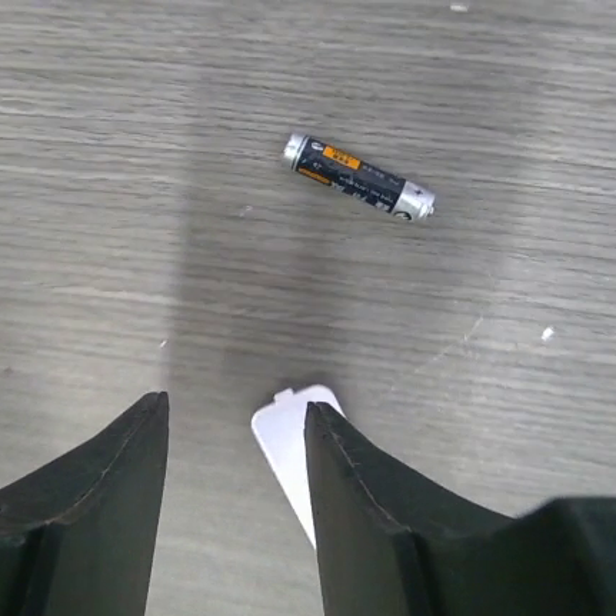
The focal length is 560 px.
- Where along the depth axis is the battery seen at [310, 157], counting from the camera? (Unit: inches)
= 5.8
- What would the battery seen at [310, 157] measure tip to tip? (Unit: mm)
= 42
